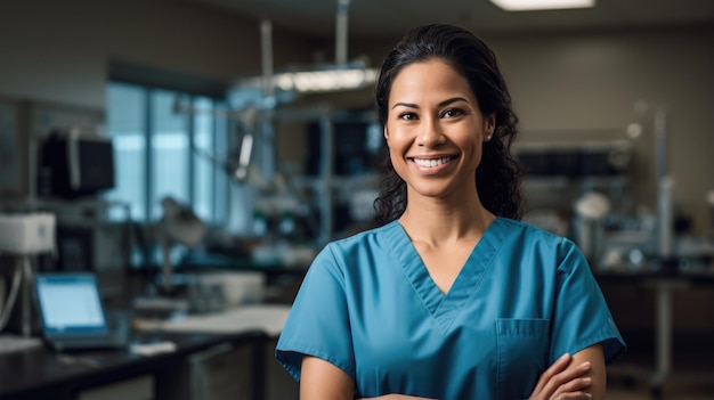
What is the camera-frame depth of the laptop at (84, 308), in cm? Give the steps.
Edge pixels: (46, 340), (125, 341)
Physical size parallel to the image plane ≈ 27.1 cm
Apparent size = √((125 − 46)² + (341 − 340)²) = 79 px
Focal length ≈ 930 px
Distance from the camera = focal length × physical size / apparent size = 930 × 27.1 / 79 = 319.0 cm
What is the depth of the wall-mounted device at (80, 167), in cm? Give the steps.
Edge pixels: (38, 163), (113, 163)
Physical size parallel to the image plane ≈ 32.6 cm
Apparent size = 113 − 38 = 75 px
Distance from the camera = focal length × physical size / apparent size = 930 × 32.6 / 75 = 404.2 cm
